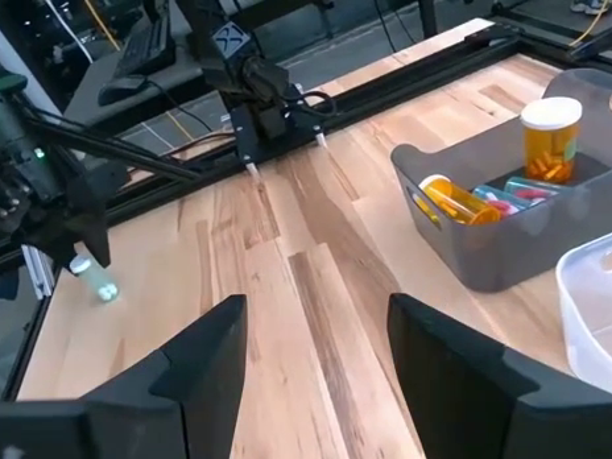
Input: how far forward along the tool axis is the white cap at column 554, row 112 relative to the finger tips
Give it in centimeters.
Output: about 28.9 cm
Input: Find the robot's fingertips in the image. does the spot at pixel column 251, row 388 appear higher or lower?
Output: lower
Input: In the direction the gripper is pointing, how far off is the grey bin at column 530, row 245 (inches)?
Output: about 7.5 in
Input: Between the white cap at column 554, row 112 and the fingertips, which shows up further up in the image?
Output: the white cap at column 554, row 112
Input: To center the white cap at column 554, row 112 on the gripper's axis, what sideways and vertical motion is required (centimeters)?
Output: right by 22.5 cm and up by 2.7 cm
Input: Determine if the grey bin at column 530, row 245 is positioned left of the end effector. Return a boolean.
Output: false
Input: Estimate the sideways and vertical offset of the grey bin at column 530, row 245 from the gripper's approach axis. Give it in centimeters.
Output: right by 16.9 cm and down by 5.9 cm
